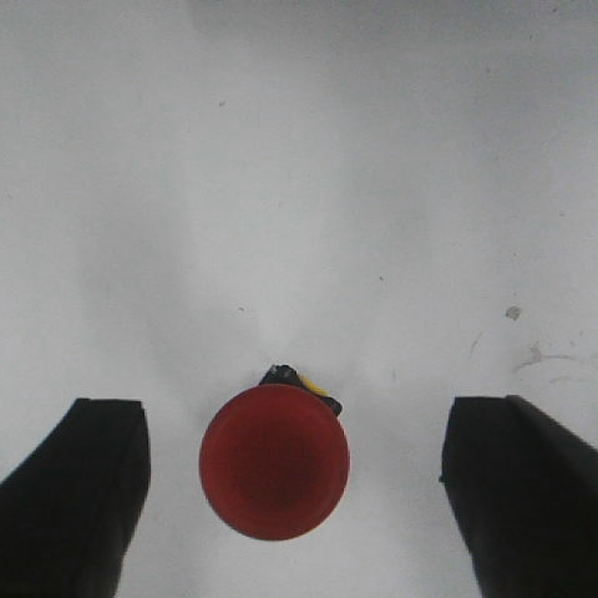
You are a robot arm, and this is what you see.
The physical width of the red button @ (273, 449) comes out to 3.9 centimetres.
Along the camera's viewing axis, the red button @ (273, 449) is 16.1 centimetres out.
